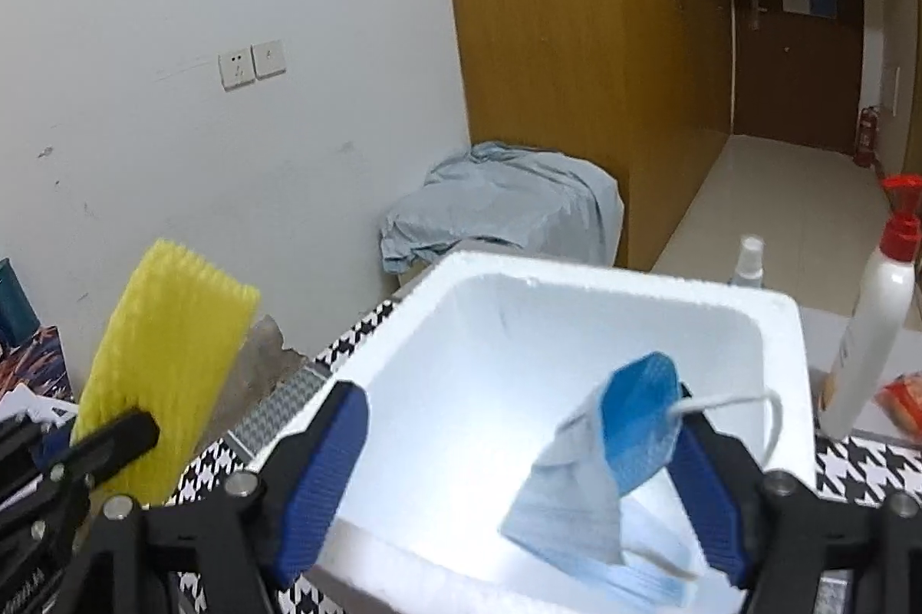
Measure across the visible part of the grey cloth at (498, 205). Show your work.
True size ≈ 68.2 cm
Endpoints: (390, 210), (620, 200)
Size in pixels = √((620 − 390)² + (210 − 200)²) = 230 px
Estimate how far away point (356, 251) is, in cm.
131.7
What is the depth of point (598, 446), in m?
0.105
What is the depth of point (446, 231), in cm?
120.6
